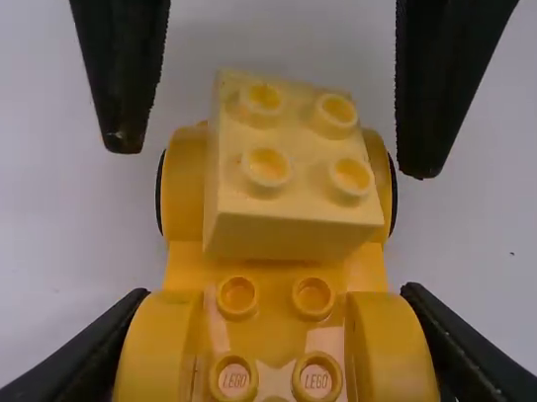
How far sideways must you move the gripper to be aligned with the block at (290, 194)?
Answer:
To be in line with the block at (290, 194), the fingertips should slide 0.3 centimetres right.
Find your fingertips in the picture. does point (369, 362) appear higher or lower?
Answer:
In the picture, point (369, 362) appears lower than the fingertips.
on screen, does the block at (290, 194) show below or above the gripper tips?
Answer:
The block at (290, 194) appears above the gripper tips in the 2D image.
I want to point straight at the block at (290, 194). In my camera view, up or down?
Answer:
In the wrist camera image, pointing straight at the block at (290, 194) requires the gripper to move up.
